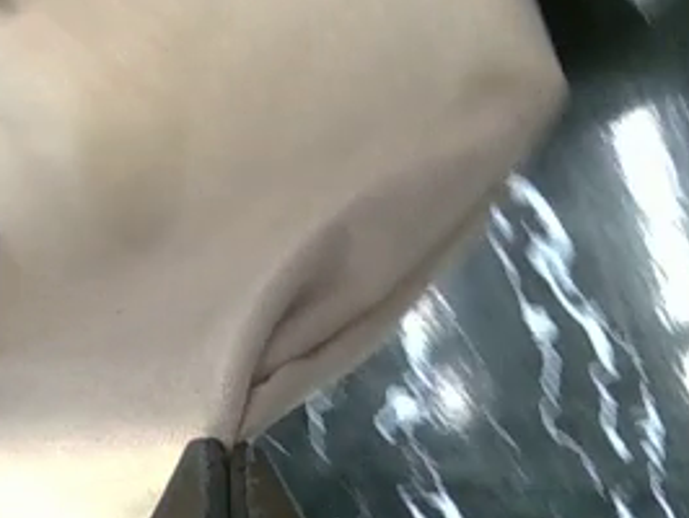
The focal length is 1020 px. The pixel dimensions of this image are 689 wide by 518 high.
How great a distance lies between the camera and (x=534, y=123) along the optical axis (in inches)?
8.84

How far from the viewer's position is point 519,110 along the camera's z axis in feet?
0.73

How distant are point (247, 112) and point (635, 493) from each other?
0.470 ft

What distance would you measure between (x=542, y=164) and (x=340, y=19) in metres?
0.06

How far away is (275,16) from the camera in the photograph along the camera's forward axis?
25.7 cm

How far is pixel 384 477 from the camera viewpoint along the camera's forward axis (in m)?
0.32

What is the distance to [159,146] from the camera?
0.29 metres

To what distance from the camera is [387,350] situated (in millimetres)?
298

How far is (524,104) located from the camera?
0.734 feet

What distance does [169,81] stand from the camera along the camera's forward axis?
0.28 metres

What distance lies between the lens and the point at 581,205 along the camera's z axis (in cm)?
24.5

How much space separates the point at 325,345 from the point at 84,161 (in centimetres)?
15.7

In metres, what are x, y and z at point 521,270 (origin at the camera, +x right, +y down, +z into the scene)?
(0.044, 0.003, 0.262)

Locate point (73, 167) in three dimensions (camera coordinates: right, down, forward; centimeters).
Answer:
(-8.4, -2.9, 31.1)

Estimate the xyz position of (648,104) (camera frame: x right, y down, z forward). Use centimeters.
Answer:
(6.4, -3.2, 22.7)

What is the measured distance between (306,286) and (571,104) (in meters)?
0.09
